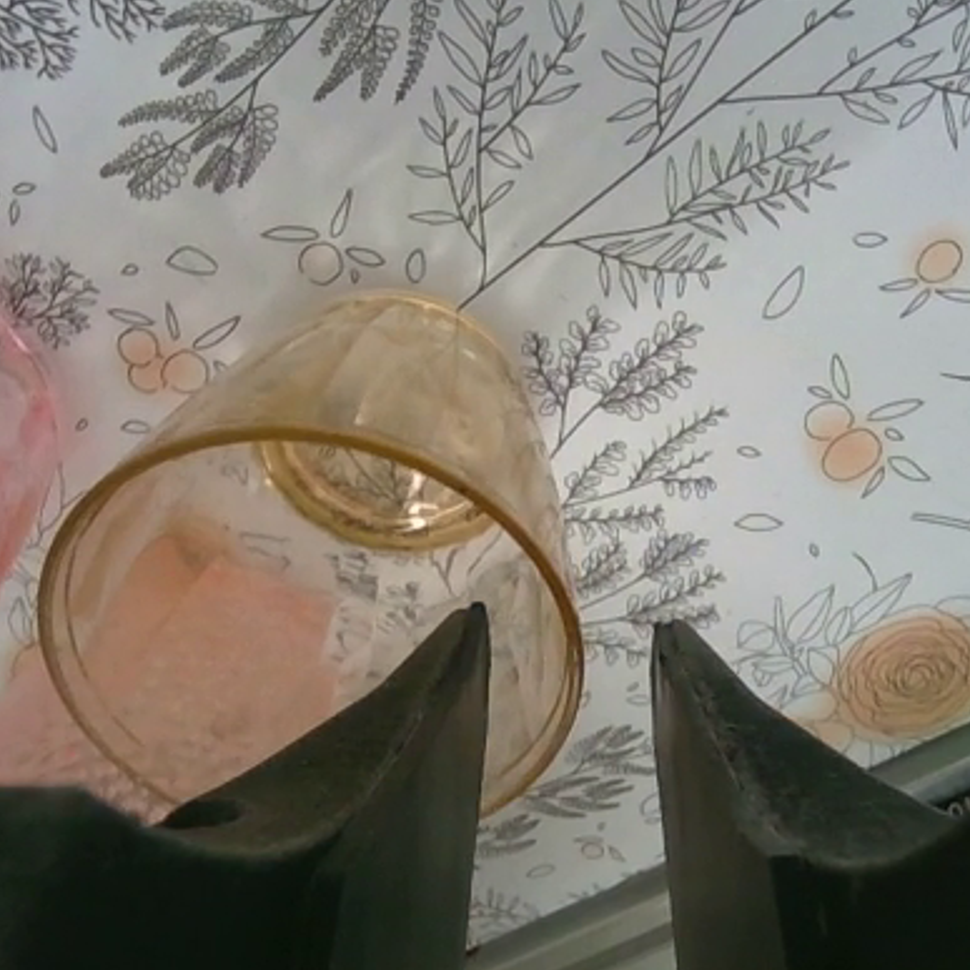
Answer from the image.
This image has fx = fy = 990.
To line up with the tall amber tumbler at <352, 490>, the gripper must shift left.
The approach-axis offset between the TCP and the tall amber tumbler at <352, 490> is 5.5 centimetres.
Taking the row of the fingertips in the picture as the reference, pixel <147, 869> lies below it.
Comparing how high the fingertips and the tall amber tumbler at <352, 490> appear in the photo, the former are lower.
